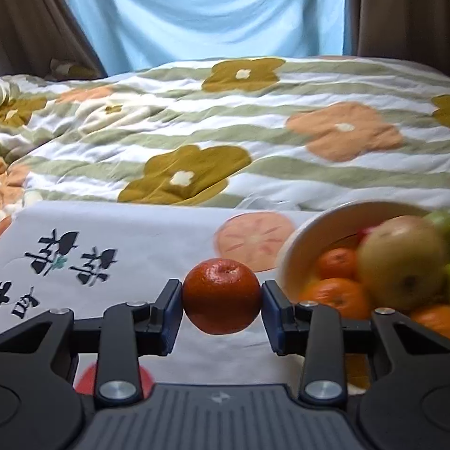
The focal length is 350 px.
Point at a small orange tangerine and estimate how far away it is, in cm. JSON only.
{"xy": [221, 296], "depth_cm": 13.1}
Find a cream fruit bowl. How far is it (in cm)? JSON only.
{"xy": [296, 248], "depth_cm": 29.6}
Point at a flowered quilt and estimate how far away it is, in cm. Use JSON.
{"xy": [261, 138], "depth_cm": 82.6}
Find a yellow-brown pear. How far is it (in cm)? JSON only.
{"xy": [400, 262], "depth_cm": 21.6}
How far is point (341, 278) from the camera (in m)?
0.265
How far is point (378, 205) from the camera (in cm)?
31.4
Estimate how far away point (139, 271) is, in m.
0.342
